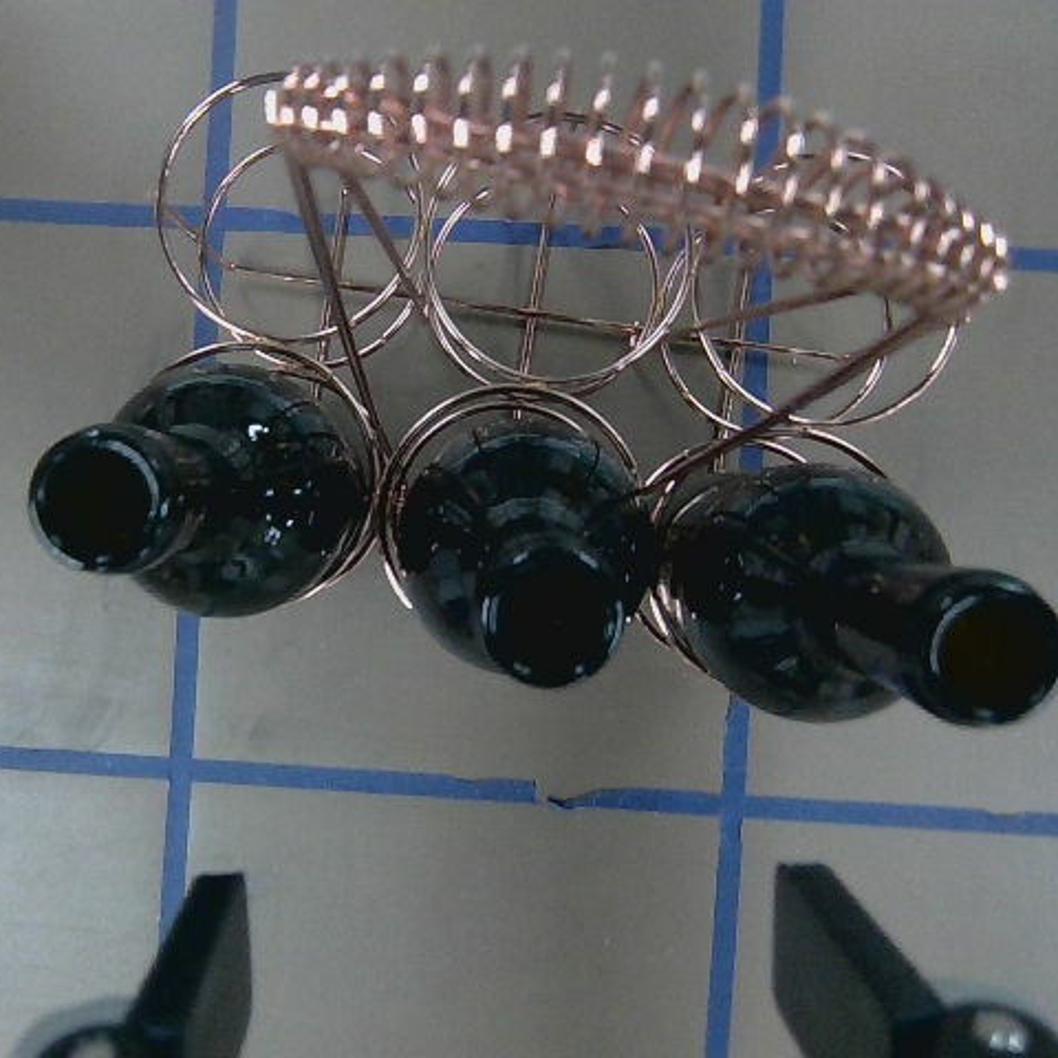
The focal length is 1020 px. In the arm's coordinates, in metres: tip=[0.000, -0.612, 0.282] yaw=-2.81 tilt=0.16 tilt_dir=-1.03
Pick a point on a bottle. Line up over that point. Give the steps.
Bottle: at (825, 600)
Going straight down, the gripper lands at: (484, 703)
Error right in the image ≈ 0.079 m
Error up in the image ≈ 0.045 m
Image right, in the arm's axes = (cos(yaw), sin(yaw)) = (cos(-2.81), sin(-2.81)) = (-0.946, -0.326)
Image up, in the arm's axes = (-sin(yaw), cos(yaw)) = (0.326, -0.946)
Move = error right × image right + error up × image up = 0.079 × (-0.946, -0.326) + 0.045 × (0.326, -0.946) = (-0.060, -0.068) m
Goal = tip + move = (0.000, -0.612) + (-0.060, -0.068) = (-0.060, -0.680) m
Distance to move = √((-0.060)² + (-0.068)²) = 0.091 m
Lined up before moving (within 0.02 m)? 0.091 ≥ 0.02, so no
